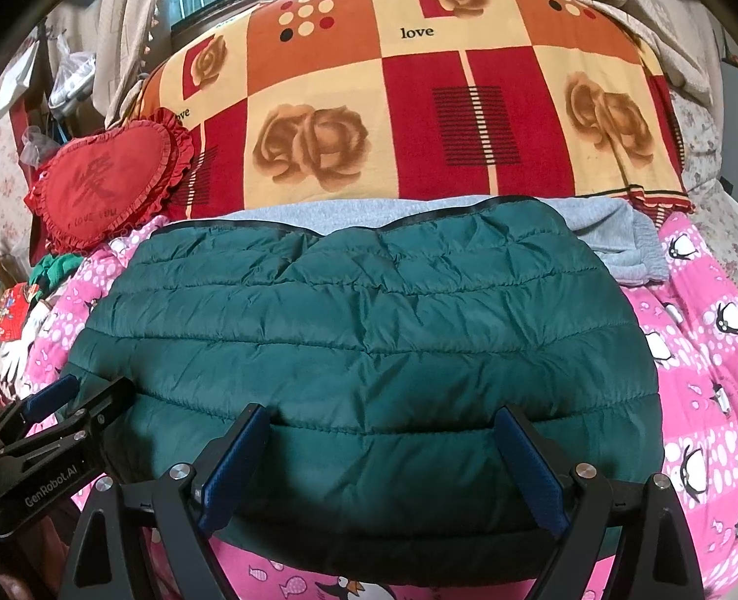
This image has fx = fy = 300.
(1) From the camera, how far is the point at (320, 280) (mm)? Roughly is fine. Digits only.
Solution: 175
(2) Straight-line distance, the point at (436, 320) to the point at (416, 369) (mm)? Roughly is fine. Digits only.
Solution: 33
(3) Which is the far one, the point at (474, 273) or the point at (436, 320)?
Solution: point at (474, 273)
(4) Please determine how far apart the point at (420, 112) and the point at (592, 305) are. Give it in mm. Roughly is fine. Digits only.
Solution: 397
